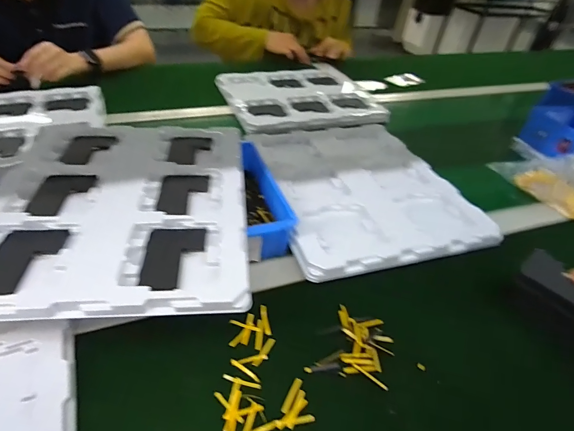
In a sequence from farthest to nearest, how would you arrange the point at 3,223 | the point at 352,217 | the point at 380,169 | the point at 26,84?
the point at 26,84
the point at 380,169
the point at 352,217
the point at 3,223

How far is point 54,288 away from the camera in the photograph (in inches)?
11.24

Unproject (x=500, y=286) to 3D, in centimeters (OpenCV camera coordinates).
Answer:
(24.6, 8.2, 41.2)

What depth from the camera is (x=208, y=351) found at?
13.11 inches

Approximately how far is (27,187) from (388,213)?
46.3 cm

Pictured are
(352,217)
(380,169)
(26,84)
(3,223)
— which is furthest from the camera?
(26,84)

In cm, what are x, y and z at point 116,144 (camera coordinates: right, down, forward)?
(-24.6, -10.2, 47.9)

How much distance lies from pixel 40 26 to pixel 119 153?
715mm

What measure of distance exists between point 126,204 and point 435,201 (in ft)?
1.395

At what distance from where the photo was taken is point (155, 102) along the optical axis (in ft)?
2.999

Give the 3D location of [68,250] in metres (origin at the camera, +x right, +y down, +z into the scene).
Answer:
(-0.215, 0.035, 0.324)

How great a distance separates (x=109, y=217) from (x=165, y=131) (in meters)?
0.193

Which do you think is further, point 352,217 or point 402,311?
point 352,217

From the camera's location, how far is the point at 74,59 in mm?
721

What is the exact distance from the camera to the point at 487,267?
1.449 feet

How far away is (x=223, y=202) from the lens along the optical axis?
40.0 centimetres

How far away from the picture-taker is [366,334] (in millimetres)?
366

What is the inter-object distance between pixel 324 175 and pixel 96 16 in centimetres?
81.2

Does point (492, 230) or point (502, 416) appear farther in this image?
point (492, 230)

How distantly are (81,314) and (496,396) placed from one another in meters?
0.401

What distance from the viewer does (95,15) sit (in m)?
0.886

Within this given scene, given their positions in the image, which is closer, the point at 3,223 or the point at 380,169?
the point at 3,223

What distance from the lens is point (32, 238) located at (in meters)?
0.330
